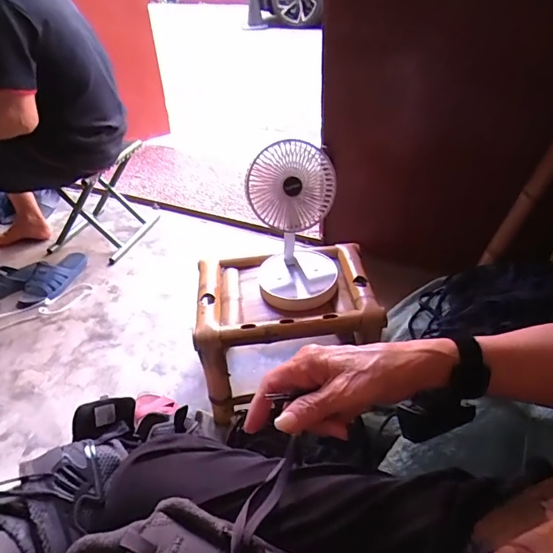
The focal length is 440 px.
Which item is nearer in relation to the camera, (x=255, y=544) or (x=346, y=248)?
(x=255, y=544)

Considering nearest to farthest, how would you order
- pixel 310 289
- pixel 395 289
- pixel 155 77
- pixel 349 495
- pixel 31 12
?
pixel 349 495, pixel 310 289, pixel 31 12, pixel 395 289, pixel 155 77

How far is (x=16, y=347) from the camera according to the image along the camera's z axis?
1.179 m

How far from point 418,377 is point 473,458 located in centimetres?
46.9

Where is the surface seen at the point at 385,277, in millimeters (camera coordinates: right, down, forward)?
(357, 5, 1449)

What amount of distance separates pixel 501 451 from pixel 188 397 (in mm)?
650

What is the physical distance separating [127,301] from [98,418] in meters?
0.750

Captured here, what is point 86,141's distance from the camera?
121.9 cm

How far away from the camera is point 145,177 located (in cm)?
201.3

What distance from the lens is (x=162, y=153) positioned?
222.7cm

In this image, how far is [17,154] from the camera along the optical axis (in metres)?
1.158

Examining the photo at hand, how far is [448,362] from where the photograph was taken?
0.360 m

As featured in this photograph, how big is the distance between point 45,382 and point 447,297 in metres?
0.952

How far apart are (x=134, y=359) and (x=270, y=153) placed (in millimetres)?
651

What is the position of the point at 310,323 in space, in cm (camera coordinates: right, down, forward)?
(6.4, 8.8, 83.9)

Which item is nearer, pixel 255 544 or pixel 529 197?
pixel 255 544

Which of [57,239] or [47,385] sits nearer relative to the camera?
[47,385]

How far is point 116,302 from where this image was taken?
4.279 ft

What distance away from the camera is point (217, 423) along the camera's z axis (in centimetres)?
95.9

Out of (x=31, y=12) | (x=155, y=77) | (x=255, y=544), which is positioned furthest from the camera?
(x=155, y=77)

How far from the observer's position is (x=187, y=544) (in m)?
0.288

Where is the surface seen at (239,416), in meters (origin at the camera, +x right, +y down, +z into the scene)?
(-0.080, 0.301, 0.959)

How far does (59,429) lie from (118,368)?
7.42 inches
